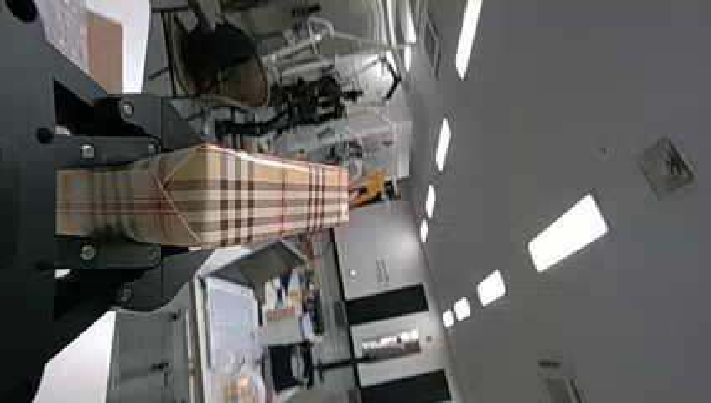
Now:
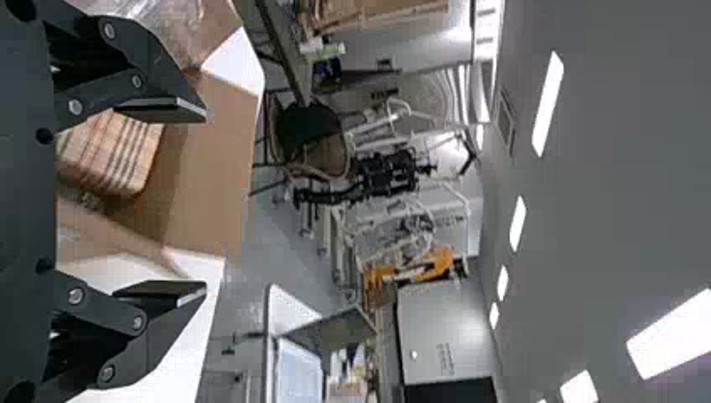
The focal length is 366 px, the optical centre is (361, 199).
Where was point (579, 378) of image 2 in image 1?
[491, 277]
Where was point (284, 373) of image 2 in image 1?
[215, 307]
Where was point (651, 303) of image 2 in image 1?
[549, 209]
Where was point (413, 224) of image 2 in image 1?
[343, 150]
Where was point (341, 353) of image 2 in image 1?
[275, 282]
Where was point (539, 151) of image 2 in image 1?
[462, 74]
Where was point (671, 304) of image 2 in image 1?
[563, 209]
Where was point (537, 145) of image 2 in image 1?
[460, 67]
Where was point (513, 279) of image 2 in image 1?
[440, 196]
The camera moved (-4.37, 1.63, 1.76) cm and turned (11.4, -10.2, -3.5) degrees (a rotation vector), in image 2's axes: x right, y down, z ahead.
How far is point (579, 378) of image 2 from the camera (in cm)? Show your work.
Match in image 1: (491, 277)
Lens distortion: small
Without the rotation = (491, 277) rotated by (-11.4, 10.2, 3.5) degrees = (575, 380)
Parallax in x = 575 - 579 = -4 px, too small to triangulate
Depth by eye ≈ 406.6 cm
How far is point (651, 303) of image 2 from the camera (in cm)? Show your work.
Match in image 1: (549, 209)
Lens distortion: small
Without the rotation = (549, 209) rotated by (-11.4, 10.2, 3.5) degrees = (645, 305)
Parallax in x = 645 - 651 = -6 px, too small to triangulate
Depth by eye ≈ 270.2 cm
